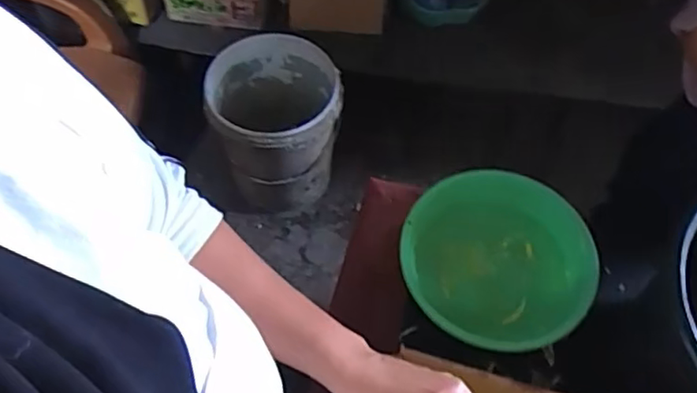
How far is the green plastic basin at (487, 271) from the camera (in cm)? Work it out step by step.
Edge pixels: (399, 260), (599, 260)
True size ≈ 25.3 cm
Size in the image = 599 - 399 = 200 px
Focal length ≈ 620 px
Distance from the camera = focal length * true size / size in the image = 620 * 25.3 / 200 = 78.4 cm
